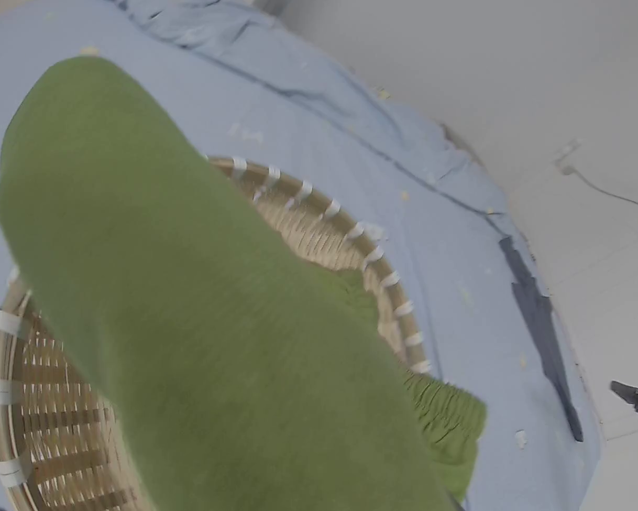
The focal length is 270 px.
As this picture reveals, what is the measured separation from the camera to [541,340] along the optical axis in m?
0.571

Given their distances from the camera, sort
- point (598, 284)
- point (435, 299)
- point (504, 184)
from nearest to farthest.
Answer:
point (435, 299) → point (598, 284) → point (504, 184)

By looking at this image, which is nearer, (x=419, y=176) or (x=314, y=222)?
(x=314, y=222)

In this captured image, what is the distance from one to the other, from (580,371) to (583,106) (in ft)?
4.750

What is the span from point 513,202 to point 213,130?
156.0 centimetres

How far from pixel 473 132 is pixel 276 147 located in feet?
5.967

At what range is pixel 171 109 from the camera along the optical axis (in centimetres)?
32.2

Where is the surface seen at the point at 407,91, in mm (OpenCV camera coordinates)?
(486, -994, 1454)

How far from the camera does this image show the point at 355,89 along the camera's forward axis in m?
0.596

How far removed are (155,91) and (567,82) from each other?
2.073 metres

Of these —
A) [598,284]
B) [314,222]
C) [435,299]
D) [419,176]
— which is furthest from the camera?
[598,284]

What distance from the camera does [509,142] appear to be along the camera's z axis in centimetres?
141.3

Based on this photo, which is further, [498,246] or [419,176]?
[498,246]

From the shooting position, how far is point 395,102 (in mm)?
768

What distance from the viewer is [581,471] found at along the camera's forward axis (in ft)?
1.205

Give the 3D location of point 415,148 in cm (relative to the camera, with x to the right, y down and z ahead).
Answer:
(23.9, -28.1, 65.5)

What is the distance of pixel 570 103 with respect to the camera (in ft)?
3.498

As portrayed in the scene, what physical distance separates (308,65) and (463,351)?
2.142ft

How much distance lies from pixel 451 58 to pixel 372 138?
4.107 feet

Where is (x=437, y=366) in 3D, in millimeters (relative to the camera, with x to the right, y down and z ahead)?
(153, 144, 312)

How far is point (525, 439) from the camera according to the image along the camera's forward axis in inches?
12.71

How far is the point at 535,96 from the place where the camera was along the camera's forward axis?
128.2cm

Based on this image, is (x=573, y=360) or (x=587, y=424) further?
(x=573, y=360)
